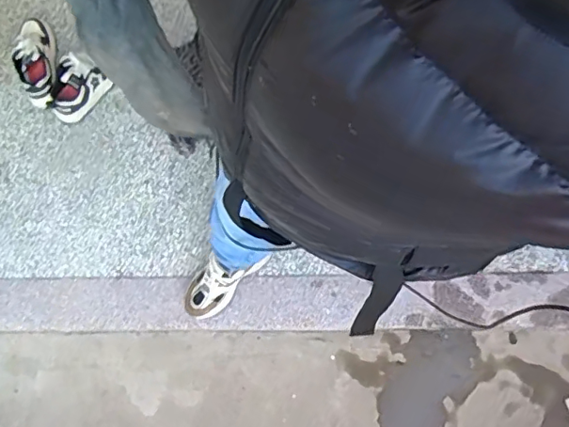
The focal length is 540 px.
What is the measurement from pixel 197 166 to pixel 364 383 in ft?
2.330

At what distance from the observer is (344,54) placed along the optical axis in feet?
0.667

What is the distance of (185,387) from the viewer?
1363 mm

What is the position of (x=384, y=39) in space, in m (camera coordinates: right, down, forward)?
(0.035, -0.062, 0.196)

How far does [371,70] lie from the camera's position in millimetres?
200

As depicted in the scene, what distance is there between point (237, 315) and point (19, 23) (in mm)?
992

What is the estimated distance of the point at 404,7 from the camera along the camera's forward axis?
0.611 ft

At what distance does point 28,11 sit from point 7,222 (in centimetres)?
59.1

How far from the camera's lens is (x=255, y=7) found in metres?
0.223

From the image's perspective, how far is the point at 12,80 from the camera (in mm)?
1399

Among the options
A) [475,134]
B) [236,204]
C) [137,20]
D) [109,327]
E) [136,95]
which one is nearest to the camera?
[475,134]

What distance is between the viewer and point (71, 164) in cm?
135.1

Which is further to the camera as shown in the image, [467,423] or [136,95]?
[467,423]

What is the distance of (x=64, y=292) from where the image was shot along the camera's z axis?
1.271 meters

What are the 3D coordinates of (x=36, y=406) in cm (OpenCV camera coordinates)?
(-63.7, 49.5, 133.2)

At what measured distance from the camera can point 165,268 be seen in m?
1.294

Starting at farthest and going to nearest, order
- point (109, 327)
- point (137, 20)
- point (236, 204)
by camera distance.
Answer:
point (109, 327) → point (137, 20) → point (236, 204)

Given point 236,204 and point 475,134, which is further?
point 236,204

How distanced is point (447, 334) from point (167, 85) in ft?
3.233

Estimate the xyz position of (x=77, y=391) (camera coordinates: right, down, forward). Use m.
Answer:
(-0.531, 0.457, 1.340)

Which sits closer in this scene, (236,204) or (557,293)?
(236,204)

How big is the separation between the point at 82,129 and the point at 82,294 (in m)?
0.427

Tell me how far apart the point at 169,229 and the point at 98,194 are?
0.671 ft
